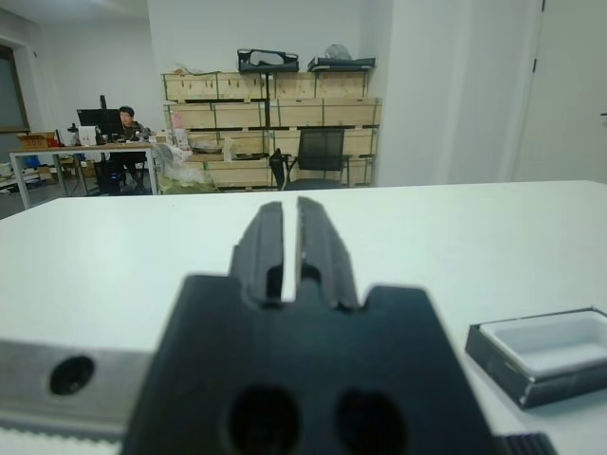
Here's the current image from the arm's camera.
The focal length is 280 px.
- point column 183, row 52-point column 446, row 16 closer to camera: Point column 446, row 16.
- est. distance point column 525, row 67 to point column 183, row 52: 2.88 m.
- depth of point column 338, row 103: 2.39 m.
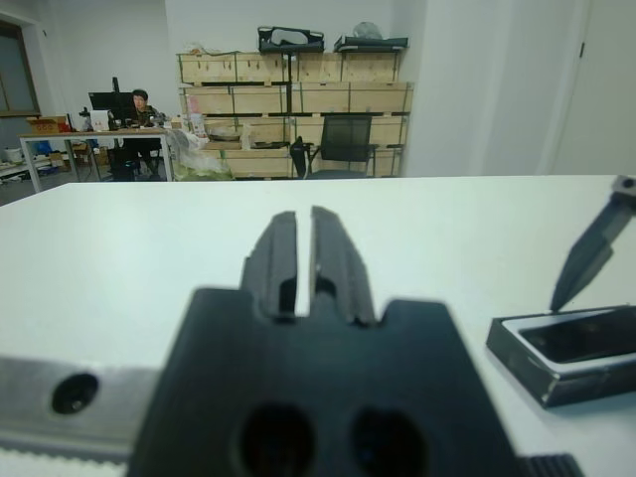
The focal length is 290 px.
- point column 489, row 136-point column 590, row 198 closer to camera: Point column 590, row 198.
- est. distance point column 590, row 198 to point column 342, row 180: 0.45 m.
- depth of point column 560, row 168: 1.92 m.
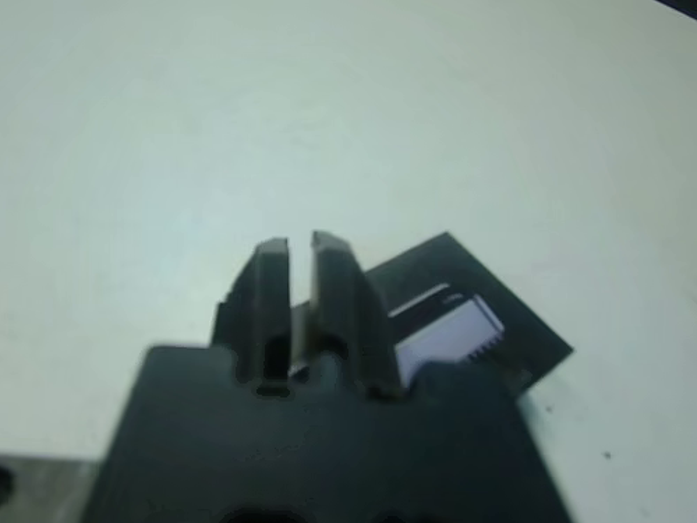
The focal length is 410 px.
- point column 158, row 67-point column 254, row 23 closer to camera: Point column 158, row 67.
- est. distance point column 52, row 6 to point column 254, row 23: 0.13 m.
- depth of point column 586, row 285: 0.18 m.
